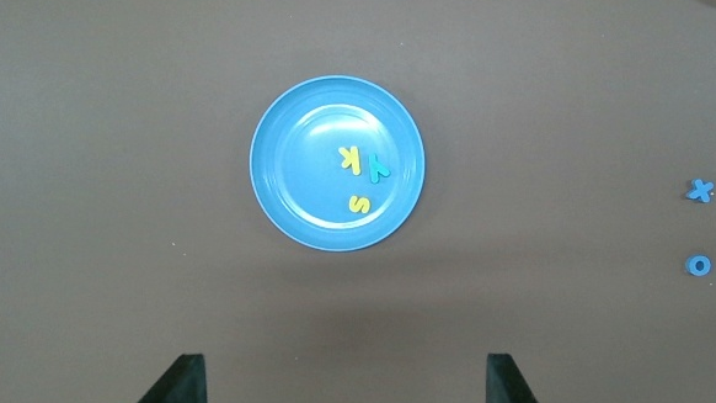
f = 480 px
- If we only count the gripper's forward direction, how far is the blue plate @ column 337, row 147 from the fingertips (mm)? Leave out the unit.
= 394
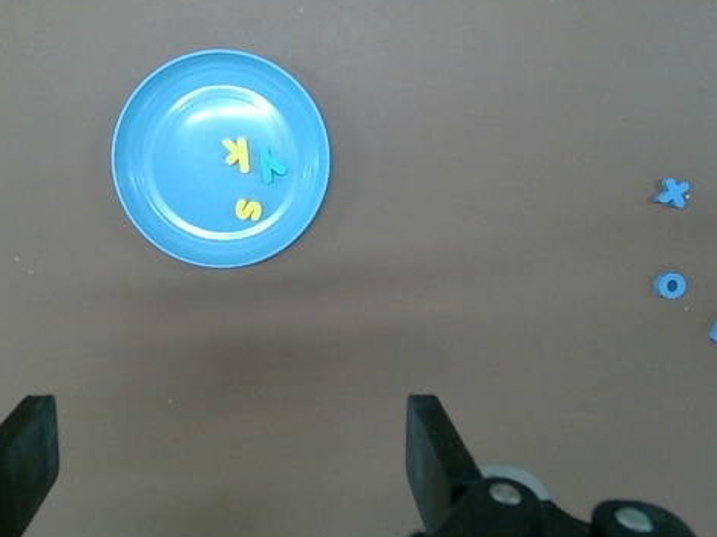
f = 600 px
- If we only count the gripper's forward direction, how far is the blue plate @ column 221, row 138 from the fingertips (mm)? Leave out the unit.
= 394
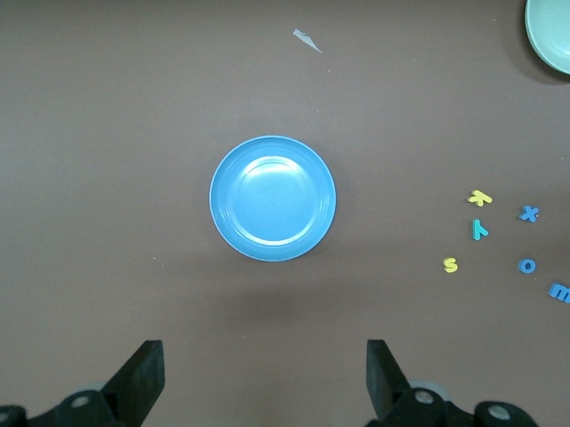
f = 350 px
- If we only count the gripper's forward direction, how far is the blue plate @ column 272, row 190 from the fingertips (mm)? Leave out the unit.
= 398
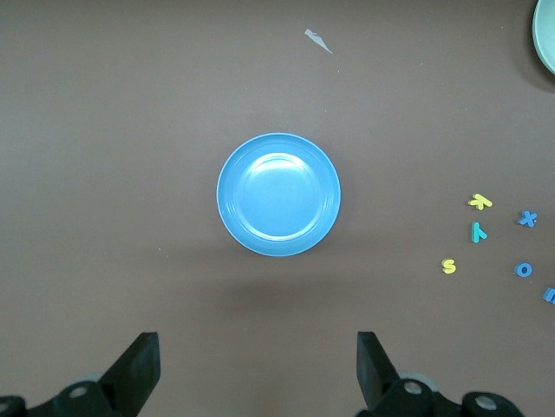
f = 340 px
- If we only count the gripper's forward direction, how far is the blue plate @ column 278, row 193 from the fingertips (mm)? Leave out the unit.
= 394
